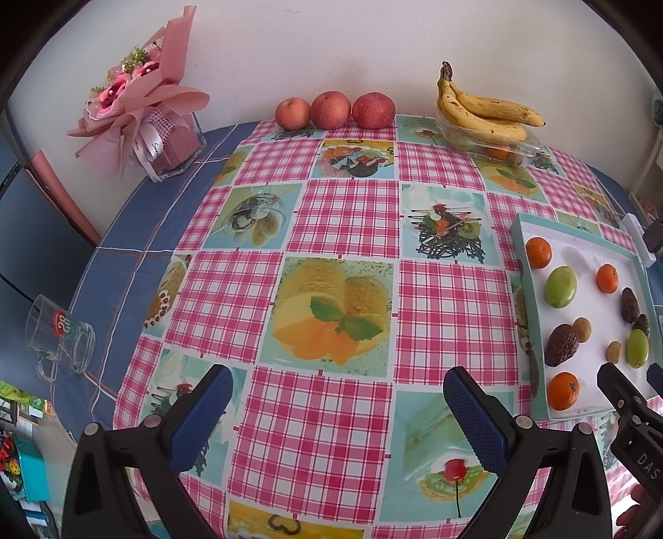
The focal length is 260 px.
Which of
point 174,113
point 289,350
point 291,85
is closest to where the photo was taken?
point 289,350

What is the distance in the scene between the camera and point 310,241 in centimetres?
27.7

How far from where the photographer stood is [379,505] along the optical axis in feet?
0.47

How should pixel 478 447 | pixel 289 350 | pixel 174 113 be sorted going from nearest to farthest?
1. pixel 478 447
2. pixel 289 350
3. pixel 174 113

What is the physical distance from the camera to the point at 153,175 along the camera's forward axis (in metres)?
0.35

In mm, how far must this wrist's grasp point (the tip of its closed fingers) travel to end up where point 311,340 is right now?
96

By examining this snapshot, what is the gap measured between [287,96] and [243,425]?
582 mm

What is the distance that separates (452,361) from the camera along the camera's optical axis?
0.656ft

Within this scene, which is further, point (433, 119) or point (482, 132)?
point (433, 119)

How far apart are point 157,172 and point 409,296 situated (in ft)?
1.76

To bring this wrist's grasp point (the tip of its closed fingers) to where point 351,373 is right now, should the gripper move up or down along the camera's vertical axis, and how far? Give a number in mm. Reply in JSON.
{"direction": "down", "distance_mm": 33}

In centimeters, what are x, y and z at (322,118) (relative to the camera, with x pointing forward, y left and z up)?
(37.7, 2.4, 30.9)

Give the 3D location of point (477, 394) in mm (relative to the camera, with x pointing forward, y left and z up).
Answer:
(76, -51, -37)

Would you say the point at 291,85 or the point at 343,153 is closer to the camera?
the point at 343,153

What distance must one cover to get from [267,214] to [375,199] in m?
0.14

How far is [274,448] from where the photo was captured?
176mm

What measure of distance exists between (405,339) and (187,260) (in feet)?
0.91

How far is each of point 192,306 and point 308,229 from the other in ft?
0.53

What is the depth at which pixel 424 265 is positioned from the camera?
0.25 meters

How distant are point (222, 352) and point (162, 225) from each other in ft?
0.86

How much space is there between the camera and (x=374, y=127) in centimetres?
38.1

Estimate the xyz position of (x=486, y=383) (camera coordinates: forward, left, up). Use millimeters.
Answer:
(186, -133, -81)

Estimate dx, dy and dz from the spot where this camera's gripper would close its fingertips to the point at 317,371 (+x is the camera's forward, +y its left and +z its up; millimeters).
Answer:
(79, 15, -33)

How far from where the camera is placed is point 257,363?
0.713 ft

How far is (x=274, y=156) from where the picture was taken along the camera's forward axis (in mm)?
366

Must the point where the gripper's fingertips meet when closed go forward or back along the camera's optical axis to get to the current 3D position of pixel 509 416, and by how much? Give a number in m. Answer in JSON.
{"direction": "back", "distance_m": 0.068}

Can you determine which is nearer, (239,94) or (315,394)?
(315,394)
